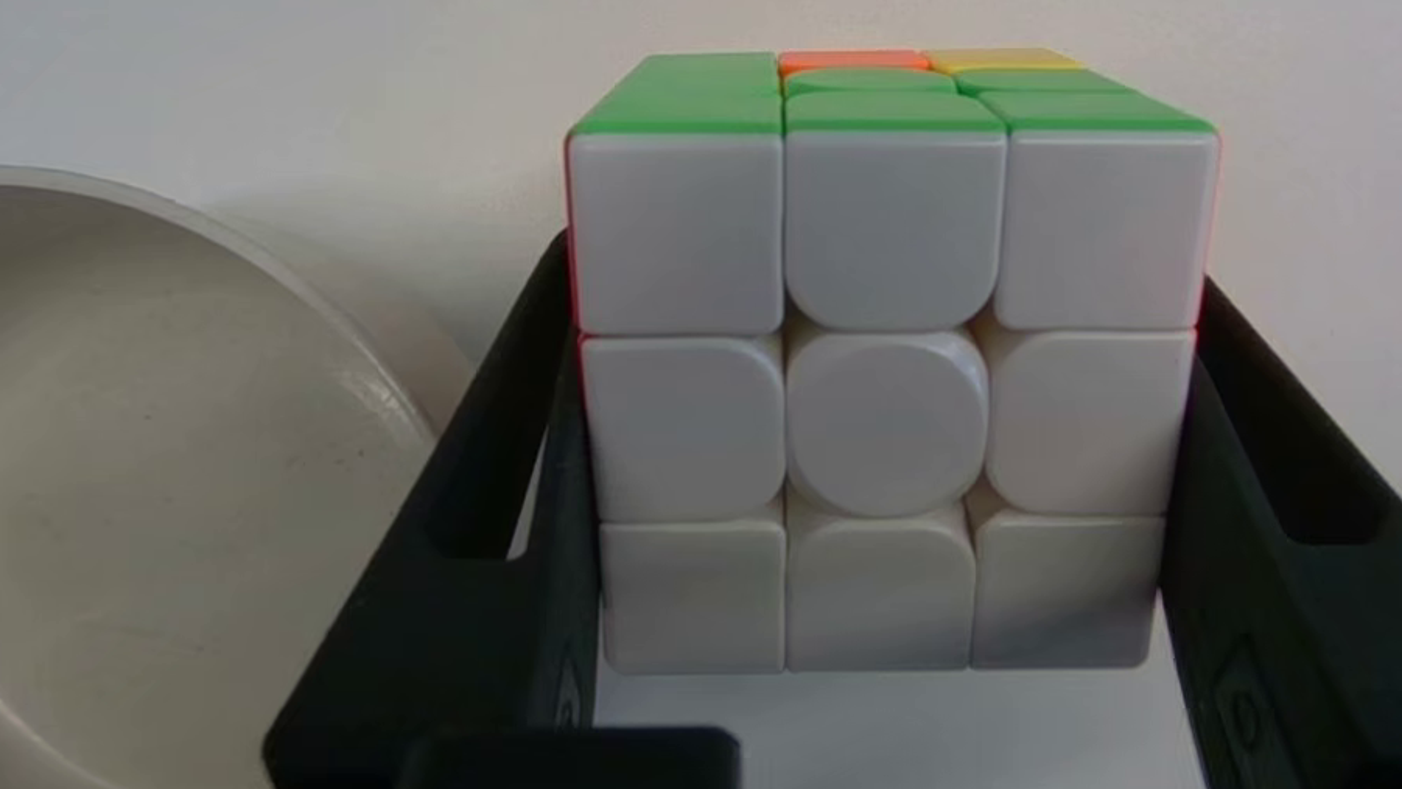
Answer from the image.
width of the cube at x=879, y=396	0.020 meters
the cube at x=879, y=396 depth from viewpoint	0.099 meters
